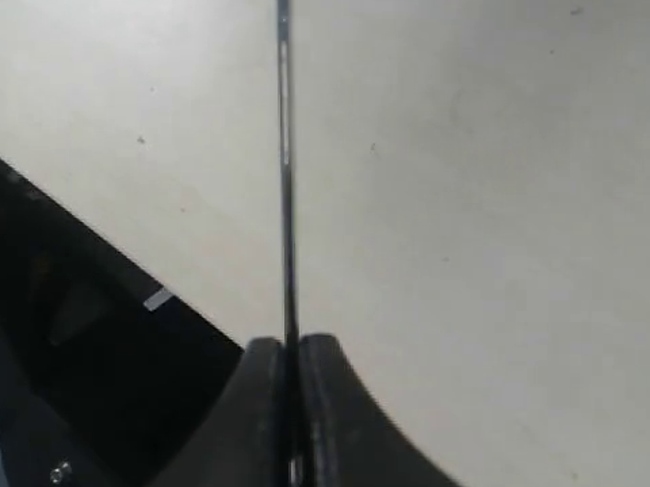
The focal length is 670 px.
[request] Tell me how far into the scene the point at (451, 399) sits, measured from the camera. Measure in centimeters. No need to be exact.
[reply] 25 cm
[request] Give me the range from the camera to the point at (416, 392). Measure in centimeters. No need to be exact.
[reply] 25 cm
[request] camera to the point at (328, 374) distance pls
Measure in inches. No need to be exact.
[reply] 4 in
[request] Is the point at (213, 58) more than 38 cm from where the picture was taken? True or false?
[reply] false
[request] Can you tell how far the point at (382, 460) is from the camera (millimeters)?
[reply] 78 mm
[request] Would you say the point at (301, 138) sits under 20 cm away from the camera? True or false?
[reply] false
